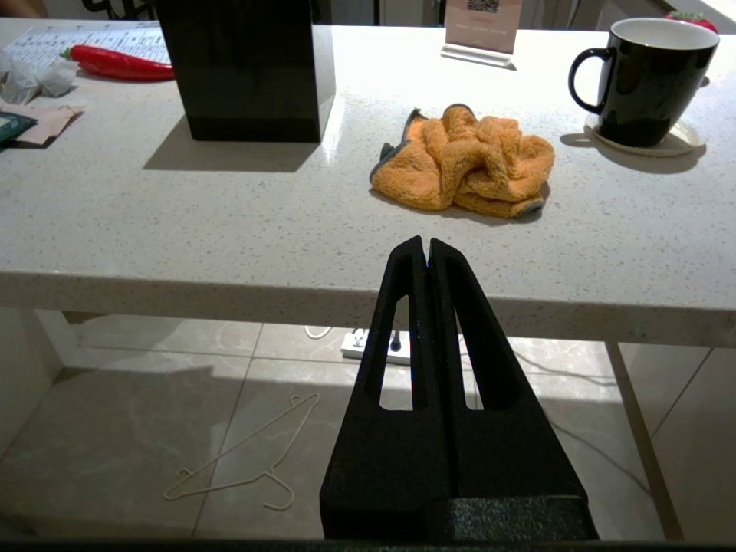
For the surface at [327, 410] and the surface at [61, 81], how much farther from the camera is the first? 26 inches farther.
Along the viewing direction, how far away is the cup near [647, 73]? Approximately 17 inches.
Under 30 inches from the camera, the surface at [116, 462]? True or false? False
